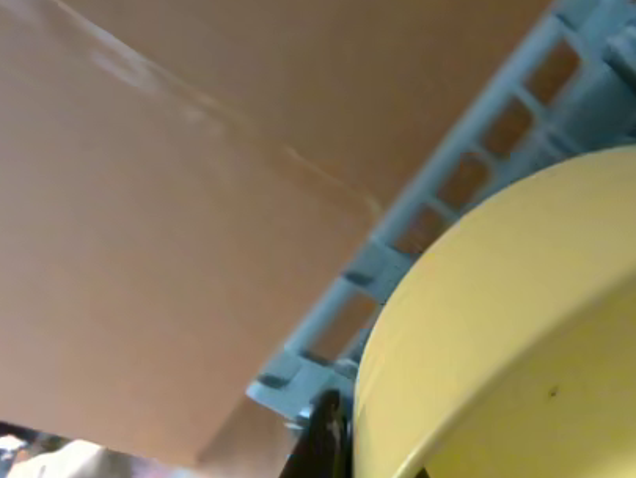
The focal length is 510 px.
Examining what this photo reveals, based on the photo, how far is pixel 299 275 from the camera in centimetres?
54.5

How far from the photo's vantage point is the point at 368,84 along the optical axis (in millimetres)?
468

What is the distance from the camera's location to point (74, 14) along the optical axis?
41.6 centimetres

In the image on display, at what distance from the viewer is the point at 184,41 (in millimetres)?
435

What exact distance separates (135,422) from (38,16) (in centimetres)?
43.0

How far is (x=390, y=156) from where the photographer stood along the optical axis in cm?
50.0

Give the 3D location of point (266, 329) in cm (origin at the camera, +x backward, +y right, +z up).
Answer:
(-56.9, -5.6, -9.9)

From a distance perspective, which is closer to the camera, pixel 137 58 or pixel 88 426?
pixel 137 58

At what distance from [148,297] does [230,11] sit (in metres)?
0.288

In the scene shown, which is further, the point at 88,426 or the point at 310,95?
the point at 88,426

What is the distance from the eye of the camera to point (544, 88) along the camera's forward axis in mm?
291

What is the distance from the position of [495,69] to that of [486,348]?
0.473m

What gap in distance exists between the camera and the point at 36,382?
1.855 feet

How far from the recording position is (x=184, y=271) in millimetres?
526

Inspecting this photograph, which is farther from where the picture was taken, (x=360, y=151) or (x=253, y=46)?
(x=360, y=151)

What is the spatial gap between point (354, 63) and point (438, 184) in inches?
7.78

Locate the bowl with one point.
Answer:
(613,345)

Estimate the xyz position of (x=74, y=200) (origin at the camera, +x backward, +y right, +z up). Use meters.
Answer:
(-0.482, -0.220, 0.035)
